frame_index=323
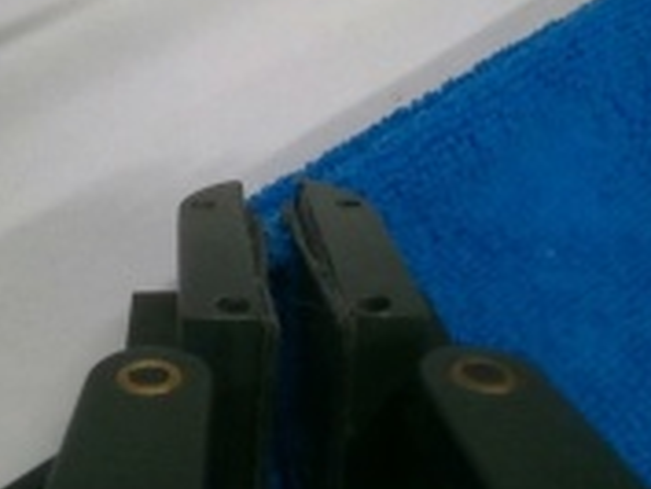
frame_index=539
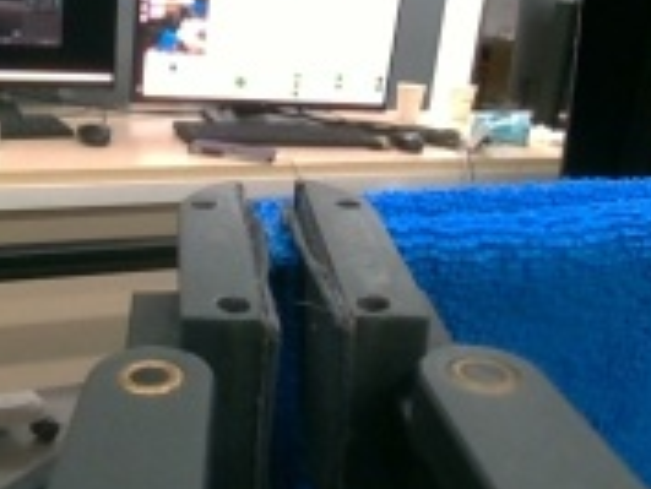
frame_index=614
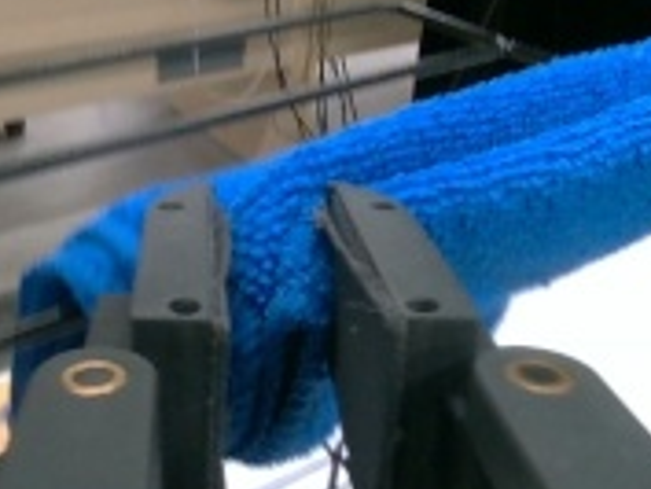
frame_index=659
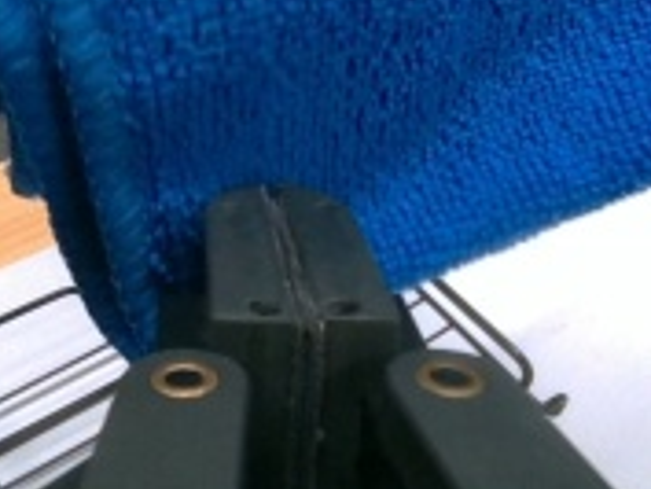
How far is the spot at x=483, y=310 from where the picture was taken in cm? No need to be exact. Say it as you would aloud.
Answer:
forty-one centimetres
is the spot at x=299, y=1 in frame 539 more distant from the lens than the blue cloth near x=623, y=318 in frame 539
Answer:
yes
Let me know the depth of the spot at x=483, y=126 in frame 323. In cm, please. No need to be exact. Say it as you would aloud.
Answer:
twelve centimetres
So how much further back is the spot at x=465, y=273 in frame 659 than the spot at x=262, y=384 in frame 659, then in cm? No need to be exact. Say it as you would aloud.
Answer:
thirty-four centimetres
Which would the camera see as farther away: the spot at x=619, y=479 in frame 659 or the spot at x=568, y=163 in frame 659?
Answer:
the spot at x=619, y=479 in frame 659
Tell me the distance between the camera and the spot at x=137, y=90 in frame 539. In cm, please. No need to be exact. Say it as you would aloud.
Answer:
one hundred sixty-seven centimetres
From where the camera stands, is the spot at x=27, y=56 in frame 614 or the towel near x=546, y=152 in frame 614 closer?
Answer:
the towel near x=546, y=152 in frame 614
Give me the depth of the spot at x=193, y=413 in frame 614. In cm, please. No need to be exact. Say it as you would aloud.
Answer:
eight centimetres
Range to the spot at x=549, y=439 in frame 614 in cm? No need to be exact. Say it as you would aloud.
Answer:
seven centimetres
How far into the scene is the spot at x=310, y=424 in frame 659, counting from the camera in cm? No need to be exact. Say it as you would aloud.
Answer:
eight centimetres
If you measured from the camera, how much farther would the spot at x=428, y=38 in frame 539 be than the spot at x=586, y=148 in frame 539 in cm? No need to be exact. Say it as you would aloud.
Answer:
four hundred forty-six centimetres
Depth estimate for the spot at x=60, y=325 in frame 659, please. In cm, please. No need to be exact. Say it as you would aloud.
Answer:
thirty-seven centimetres
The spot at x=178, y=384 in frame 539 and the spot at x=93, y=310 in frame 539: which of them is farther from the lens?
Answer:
the spot at x=93, y=310 in frame 539
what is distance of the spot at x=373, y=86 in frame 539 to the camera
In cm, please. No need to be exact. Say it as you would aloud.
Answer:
one hundred ninety-one centimetres
